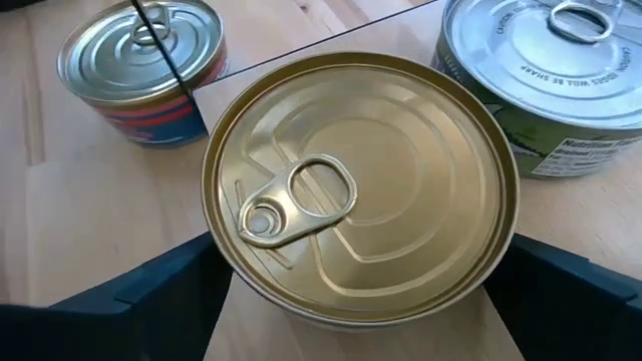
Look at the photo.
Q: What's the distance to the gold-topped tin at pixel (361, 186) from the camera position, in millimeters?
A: About 87 mm.
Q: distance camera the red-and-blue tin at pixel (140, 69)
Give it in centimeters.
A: The depth is 15.9 cm.
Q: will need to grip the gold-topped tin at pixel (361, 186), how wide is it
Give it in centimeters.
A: About 8.2 cm across.
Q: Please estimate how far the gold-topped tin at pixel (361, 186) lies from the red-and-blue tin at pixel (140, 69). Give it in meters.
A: approx 0.136 m
